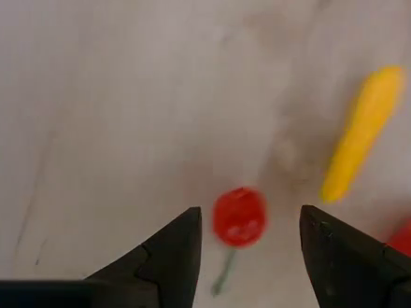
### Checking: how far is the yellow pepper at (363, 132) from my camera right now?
127 mm.

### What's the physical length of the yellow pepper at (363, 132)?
68 mm.

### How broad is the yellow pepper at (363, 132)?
14 mm.

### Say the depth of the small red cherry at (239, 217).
112 mm.

